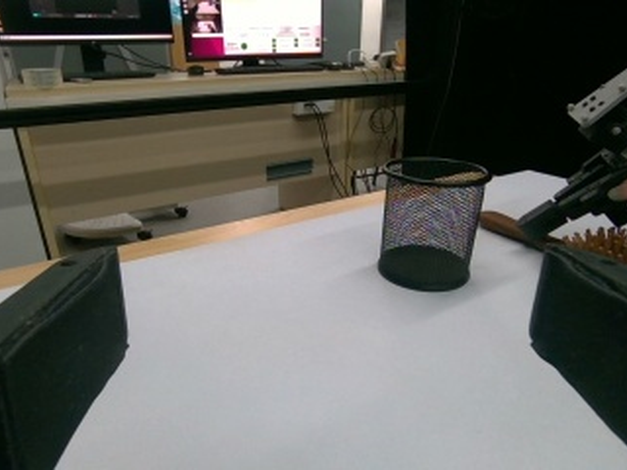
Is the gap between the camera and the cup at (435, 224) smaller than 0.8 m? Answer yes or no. Yes
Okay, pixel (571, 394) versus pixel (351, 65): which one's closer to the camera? Pixel (571, 394)
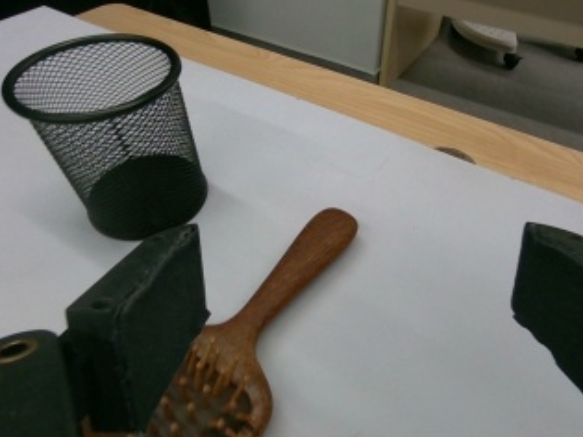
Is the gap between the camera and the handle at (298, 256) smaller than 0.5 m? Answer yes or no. Yes
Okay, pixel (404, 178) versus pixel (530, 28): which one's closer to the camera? Pixel (404, 178)
